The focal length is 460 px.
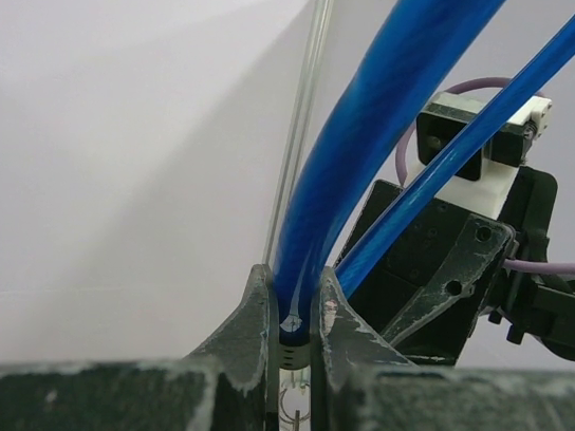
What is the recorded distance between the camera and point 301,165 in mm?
984

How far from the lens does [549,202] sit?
0.314 metres

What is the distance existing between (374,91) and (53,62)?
2.161ft

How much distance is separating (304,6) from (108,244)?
0.621 metres

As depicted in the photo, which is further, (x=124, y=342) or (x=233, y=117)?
(x=233, y=117)

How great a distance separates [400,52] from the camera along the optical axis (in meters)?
0.073

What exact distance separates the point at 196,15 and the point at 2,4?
289 millimetres

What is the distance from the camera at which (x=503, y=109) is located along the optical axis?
16.8 cm

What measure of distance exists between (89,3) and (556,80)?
0.702 m

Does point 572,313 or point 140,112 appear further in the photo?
point 140,112

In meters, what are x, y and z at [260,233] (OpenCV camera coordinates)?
(-0.057, 0.040, 0.985)

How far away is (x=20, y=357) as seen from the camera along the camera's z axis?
26.01 inches

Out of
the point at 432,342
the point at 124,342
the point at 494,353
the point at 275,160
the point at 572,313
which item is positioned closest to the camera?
the point at 432,342

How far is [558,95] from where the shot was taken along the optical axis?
0.693m

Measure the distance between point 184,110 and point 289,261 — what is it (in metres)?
0.726

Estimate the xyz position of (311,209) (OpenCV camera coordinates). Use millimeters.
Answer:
(5, -1, 95)

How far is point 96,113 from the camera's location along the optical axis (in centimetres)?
67.7

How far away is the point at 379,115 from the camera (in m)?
0.079

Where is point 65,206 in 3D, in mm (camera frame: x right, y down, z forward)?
(-320, -13, 668)

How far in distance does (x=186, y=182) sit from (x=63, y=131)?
22.4cm

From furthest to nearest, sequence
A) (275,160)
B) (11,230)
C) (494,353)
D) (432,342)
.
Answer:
(275,160), (494,353), (11,230), (432,342)

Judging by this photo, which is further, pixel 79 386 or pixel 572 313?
pixel 572 313

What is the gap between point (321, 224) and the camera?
3.78 inches
